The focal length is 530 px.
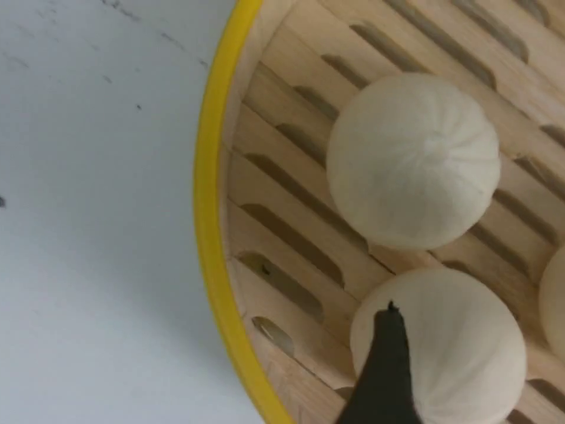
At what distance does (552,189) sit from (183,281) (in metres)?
0.145

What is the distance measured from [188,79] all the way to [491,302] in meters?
0.147

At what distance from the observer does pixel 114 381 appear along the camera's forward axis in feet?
0.715

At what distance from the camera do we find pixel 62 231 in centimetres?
22.3

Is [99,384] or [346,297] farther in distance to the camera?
[99,384]

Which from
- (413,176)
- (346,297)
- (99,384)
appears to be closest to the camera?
(413,176)

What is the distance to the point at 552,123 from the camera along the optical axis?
0.186 metres

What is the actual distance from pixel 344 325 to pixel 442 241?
44 mm

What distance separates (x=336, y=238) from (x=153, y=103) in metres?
0.099

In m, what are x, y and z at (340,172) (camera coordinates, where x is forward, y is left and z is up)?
(0.164, -0.018, 0.012)

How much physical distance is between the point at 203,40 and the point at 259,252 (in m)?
0.099

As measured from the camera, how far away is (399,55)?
18.7 centimetres

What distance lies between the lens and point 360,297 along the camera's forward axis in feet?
0.587

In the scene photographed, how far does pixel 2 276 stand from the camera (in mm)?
223

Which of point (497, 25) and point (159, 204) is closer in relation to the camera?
point (497, 25)

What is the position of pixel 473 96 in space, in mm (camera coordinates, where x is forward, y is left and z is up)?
(187, -68, 41)

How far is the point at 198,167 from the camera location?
15.6cm

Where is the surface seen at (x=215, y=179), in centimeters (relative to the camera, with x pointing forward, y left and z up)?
(15.6, 1.9, 0.9)

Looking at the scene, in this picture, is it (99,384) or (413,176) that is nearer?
(413,176)

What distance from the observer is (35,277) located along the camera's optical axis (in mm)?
222

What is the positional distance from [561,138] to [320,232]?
0.307ft

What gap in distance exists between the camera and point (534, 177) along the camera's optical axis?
185 mm

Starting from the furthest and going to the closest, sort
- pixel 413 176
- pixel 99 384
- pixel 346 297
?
pixel 99 384 > pixel 346 297 > pixel 413 176
